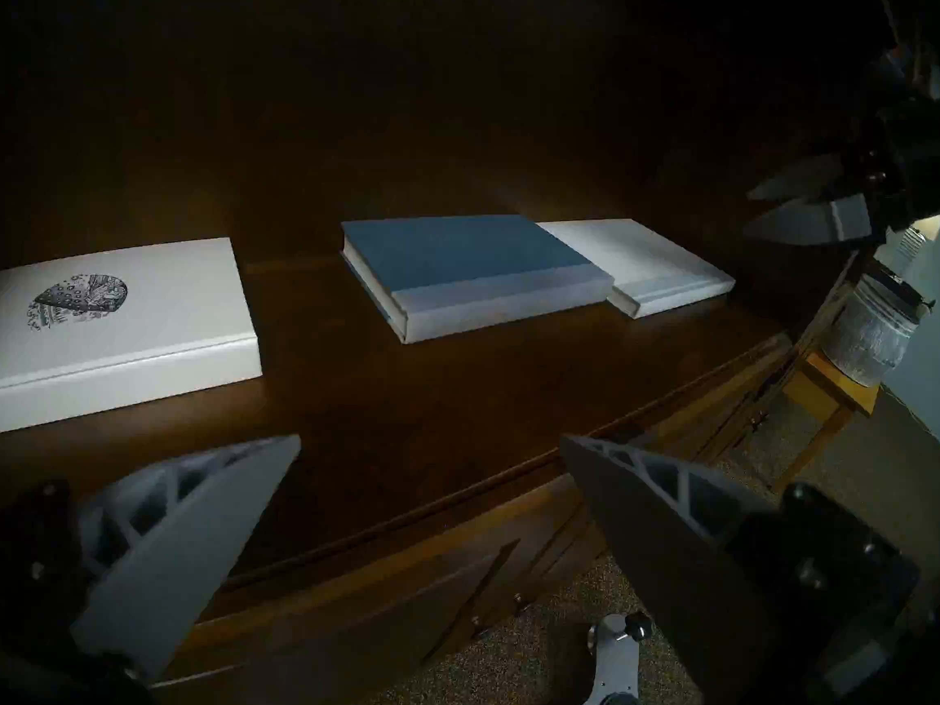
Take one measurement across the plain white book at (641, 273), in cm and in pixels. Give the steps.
True span ≈ 20.5 cm
Opposite edges: (551, 222), (692, 302)
Span in the image = √((692 − 551)² + (302 − 222)²) = 162 px
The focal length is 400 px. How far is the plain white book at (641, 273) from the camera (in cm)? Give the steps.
Distance = focal length × true span / span in the image = 400 × 20.5 / 162 = 50.6 cm
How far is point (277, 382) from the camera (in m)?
0.261
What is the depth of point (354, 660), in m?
0.311
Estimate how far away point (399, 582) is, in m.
0.208
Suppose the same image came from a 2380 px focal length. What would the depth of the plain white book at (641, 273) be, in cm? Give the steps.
Distance = focal length × true span / span in the image = 2380 × 20.5 / 162 = 301.2 cm
